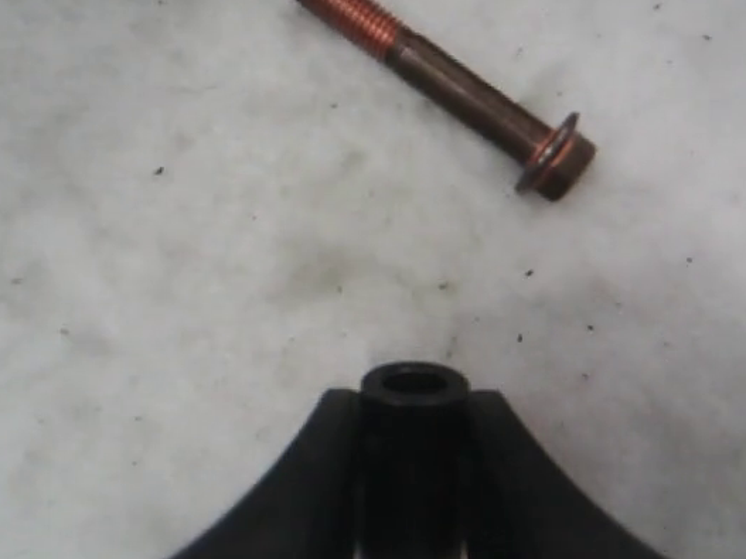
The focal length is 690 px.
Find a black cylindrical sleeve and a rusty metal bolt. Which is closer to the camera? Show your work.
Black cylindrical sleeve: pixel (415, 500), depth: about 10.6 cm
Rusty metal bolt: pixel (445, 75), depth: about 14.9 cm
Comparison: 10.6 < 14.9
Closer: black cylindrical sleeve
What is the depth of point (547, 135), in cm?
15.0
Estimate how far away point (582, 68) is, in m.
0.16
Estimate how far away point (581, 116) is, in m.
0.16
